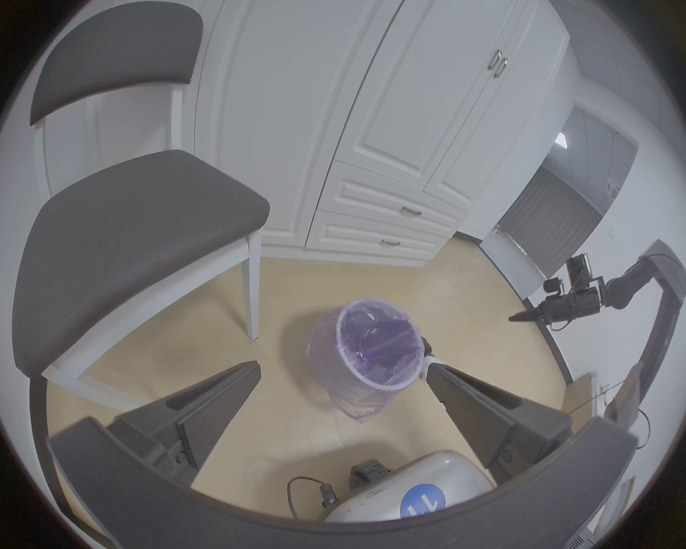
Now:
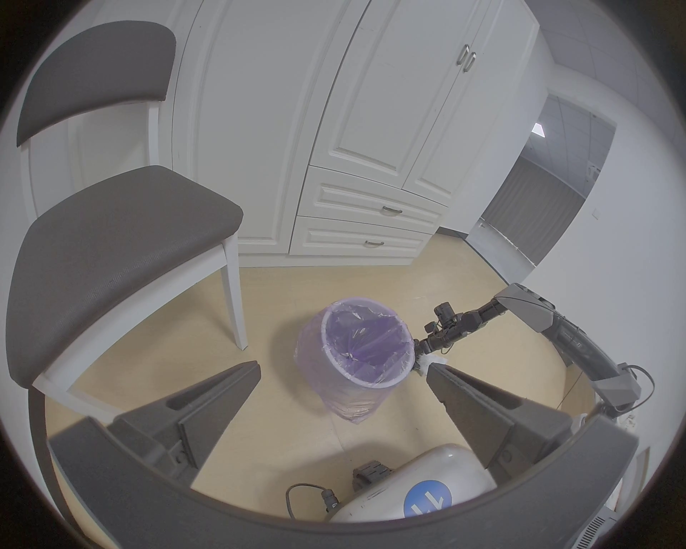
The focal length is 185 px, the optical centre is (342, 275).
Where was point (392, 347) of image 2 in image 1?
[403, 350]
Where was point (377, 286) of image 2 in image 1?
[389, 286]
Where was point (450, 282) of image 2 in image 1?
[461, 288]
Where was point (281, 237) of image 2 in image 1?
[298, 229]
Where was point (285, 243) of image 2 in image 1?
[302, 237]
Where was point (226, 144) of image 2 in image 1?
[251, 133]
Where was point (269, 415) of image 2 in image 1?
[275, 406]
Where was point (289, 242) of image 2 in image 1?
[307, 236]
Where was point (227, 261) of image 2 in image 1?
[249, 255]
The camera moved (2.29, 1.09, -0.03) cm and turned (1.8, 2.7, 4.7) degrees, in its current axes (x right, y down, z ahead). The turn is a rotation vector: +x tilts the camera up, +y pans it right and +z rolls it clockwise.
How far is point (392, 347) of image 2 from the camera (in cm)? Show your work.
In image 1: (403, 350)
Lens distortion: small
With the camera's turn undone = (403, 350) rotated by (-1.8, -2.7, -4.7) degrees = (400, 351)
Shift in x = 400 - 392 = 8 px, too small to triangulate
Depth by eye ≈ 42.3 cm
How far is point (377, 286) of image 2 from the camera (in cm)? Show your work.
In image 1: (389, 286)
Lens distortion: small
With the camera's turn undone = (389, 286) rotated by (-1.8, -2.7, -4.7) degrees = (381, 288)
Shift in x = 381 - 377 = 4 px, too small to triangulate
Depth by eye ≈ 92.4 cm
